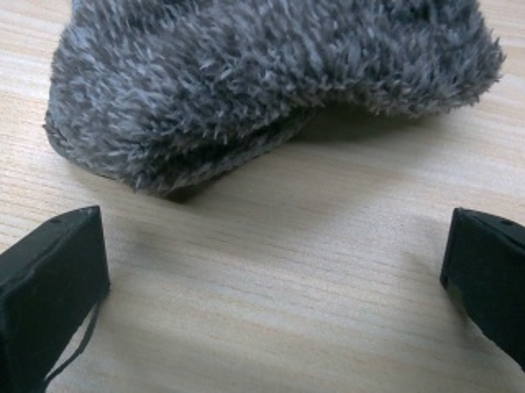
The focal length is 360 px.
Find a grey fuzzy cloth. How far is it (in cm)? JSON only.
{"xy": [264, 84], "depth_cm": 7.8}
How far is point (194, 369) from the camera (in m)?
0.089
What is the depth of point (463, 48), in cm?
8.9
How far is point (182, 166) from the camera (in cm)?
9.6
